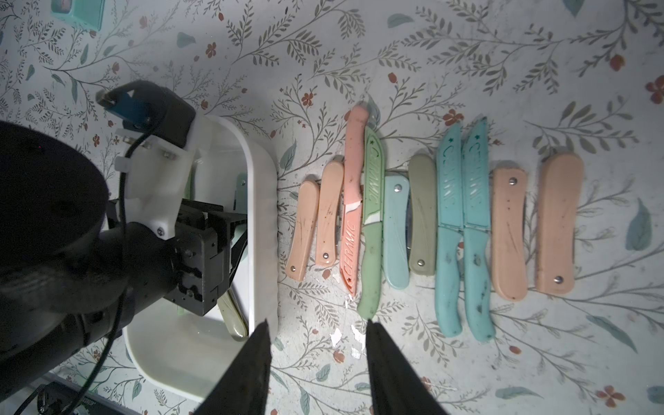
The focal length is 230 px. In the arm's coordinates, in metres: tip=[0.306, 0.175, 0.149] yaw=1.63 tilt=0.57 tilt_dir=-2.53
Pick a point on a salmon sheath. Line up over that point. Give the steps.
Salmon sheath: pixel (350, 251)
Spot straight below the gripper: (367, 263)
Gap right in the picture ~ -0.016 m
Gap up in the picture ~ 0.009 m
Picture right, in the arm's axes = (cos(yaw), sin(yaw)) = (cos(1.63), sin(1.63)) = (-0.059, 0.998)
Picture up, in the arm's axes = (-sin(yaw), cos(yaw)) = (-0.998, -0.059)
Move = gap right * picture right + gap up * picture up = -0.016 * (-0.059, 0.998) + 0.009 * (-0.998, -0.059) = (-0.008, -0.016) m
New position = tip + move = (0.306, 0.175) + (-0.008, -0.016) = (0.298, 0.159) m
Length of the move = sqrt((-0.008)**2 + (-0.016)**2) = 0.018 m
Lined up already (within 0.02 m)? 0.018 < 0.02, so yes
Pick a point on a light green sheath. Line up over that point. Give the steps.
Light green sheath: pixel (373, 180)
Spot straight below the gripper: (367, 263)
Gap right in the picture ~ 0.005 m
Gap up in the picture ~ 0.073 m
Picture right, in the arm's axes = (cos(yaw), sin(yaw)) = (cos(1.63), sin(1.63)) = (-0.059, 0.998)
Picture up, in the arm's axes = (-sin(yaw), cos(yaw)) = (-0.998, -0.059)
Move = gap right * picture right + gap up * picture up = 0.005 * (-0.059, 0.998) + 0.073 * (-0.998, -0.059) = (-0.073, 0.001) m
New position = tip + move = (0.306, 0.175) + (-0.073, 0.001) = (0.233, 0.176) m
Length of the move = sqrt((-0.073)**2 + 0.001**2) = 0.073 m
Lined up already (within 0.02 m)? 0.073 >= 0.02, so no
